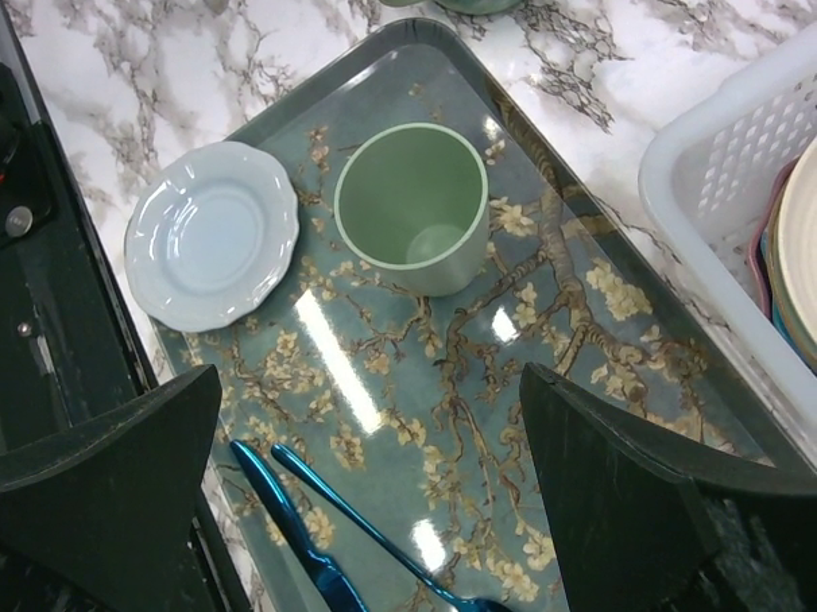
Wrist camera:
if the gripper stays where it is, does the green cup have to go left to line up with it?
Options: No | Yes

Yes

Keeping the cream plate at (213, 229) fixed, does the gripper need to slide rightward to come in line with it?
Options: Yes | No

No

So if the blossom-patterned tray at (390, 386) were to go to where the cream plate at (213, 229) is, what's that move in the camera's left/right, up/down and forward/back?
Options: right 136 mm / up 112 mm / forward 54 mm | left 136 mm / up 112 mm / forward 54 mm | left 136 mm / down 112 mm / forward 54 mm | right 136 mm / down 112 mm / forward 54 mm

left 136 mm / up 112 mm / forward 54 mm

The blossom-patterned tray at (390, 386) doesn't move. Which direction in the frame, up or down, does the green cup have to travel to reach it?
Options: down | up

down

